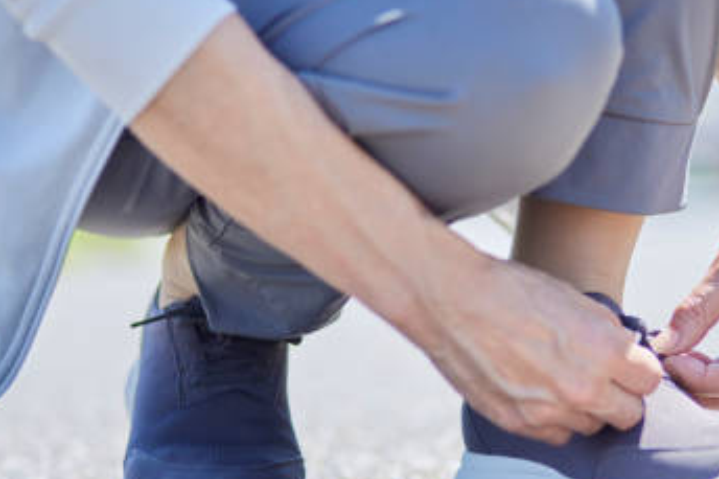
* **the sneaker located at [625, 467] distance from lens:** 4.5 ft
